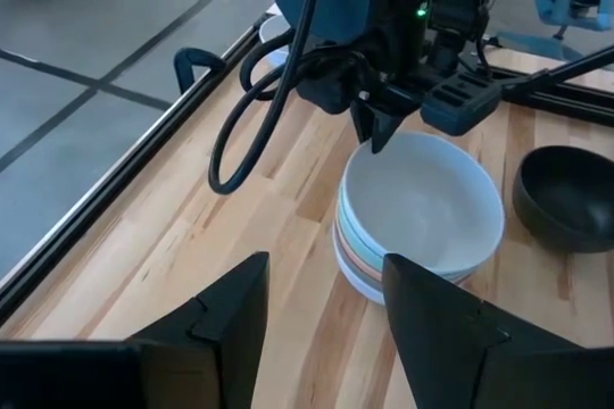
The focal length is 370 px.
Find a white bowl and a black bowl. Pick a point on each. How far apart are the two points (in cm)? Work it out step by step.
White bowl: at (422, 200), depth ~ 38.5 cm
Black bowl: at (583, 202), depth ~ 49.3 cm
Difference in the image plane ~ 25.7 cm
Depth difference = 49.3 - 38.5 = 10.8 cm
Straight-line distance = sqrt(difference in the image plane**2 + depth difference**2) = sqrt(25.7**2 + 10.8**2) = 27.9 cm
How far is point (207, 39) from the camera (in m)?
2.444
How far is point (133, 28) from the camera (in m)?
2.489
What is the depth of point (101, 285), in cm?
43.2
